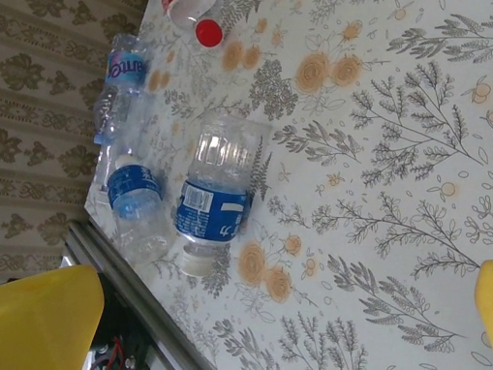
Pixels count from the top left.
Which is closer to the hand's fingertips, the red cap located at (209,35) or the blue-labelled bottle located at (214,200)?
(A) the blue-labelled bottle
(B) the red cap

A

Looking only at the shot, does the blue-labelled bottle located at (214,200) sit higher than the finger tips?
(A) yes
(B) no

A

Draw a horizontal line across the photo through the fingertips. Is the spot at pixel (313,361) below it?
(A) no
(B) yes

B

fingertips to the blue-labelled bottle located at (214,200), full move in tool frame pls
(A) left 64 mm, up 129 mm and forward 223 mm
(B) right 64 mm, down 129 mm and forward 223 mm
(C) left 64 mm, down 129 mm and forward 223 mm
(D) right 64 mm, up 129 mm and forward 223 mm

C

